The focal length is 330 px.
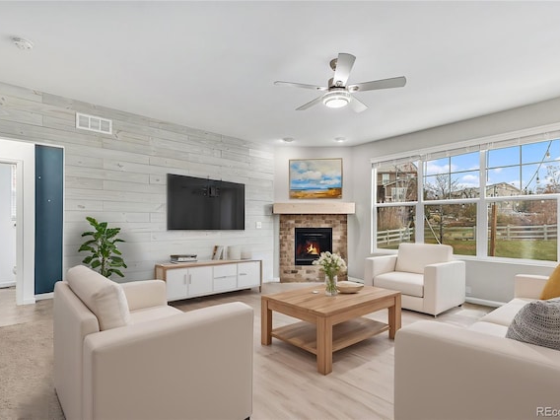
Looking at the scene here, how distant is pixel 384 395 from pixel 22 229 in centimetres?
436

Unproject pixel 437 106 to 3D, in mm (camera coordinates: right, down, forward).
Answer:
(1981, -1297, 4091)

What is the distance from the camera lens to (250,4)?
221 cm

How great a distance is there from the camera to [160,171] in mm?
4726

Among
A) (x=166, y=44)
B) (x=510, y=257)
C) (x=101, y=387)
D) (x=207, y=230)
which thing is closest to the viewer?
(x=101, y=387)

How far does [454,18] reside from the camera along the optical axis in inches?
91.2

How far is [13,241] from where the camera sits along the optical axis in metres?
5.55

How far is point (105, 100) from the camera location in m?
3.99

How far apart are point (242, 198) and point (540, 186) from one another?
4.25m

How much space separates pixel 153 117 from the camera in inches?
182

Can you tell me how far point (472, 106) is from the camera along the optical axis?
408 centimetres

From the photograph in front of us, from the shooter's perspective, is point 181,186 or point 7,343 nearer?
point 7,343

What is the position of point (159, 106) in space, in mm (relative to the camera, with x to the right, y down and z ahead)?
(-1537, -1312, 4192)

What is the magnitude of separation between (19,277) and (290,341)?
3546mm

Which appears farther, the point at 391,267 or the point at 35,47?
the point at 391,267

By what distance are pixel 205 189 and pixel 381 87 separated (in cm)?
329

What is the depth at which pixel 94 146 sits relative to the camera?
415 centimetres

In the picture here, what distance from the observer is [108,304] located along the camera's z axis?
1516 mm

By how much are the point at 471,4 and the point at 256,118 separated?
2.94 meters

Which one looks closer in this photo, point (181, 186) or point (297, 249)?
point (181, 186)

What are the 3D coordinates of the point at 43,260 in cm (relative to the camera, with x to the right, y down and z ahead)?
(-290, 62, 407)

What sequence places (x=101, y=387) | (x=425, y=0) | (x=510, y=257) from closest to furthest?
(x=101, y=387)
(x=425, y=0)
(x=510, y=257)

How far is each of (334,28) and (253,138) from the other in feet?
11.0
